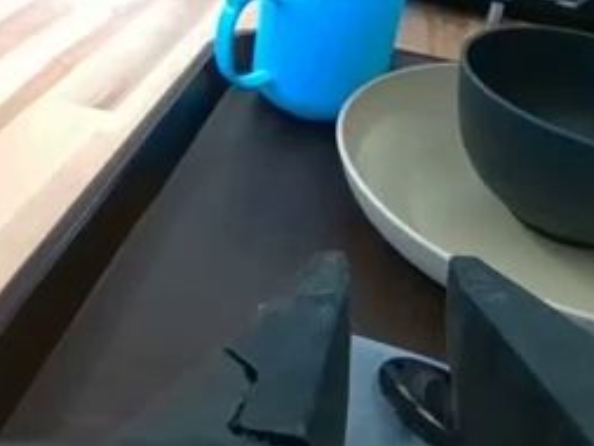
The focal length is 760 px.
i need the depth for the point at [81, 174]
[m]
about 0.375 m
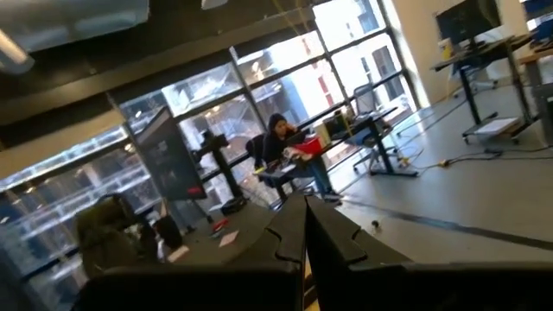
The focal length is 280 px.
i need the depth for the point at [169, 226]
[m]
about 1.236 m
